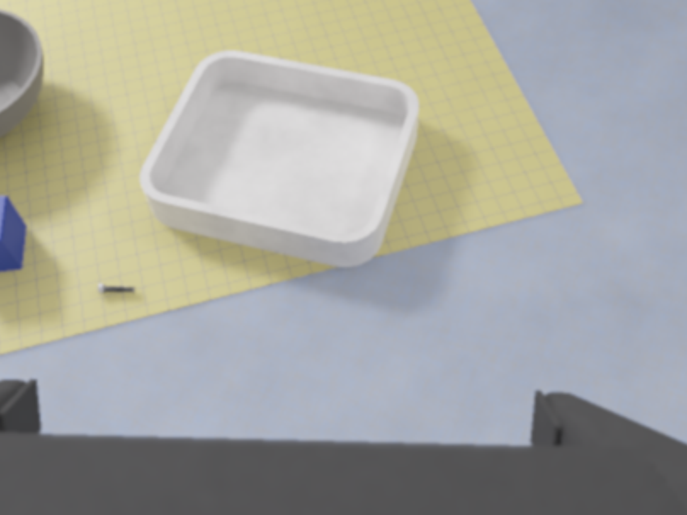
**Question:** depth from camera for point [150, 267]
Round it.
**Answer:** about 46 cm

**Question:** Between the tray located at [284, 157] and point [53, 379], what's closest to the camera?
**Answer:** point [53, 379]

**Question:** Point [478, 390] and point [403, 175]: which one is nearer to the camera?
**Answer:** point [478, 390]

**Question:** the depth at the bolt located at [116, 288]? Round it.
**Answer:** about 45 cm

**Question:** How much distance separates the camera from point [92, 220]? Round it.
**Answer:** about 49 cm

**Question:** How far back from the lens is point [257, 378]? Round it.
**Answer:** about 42 cm

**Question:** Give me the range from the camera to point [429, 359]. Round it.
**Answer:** about 43 cm

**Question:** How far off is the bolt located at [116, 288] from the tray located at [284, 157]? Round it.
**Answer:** about 13 cm

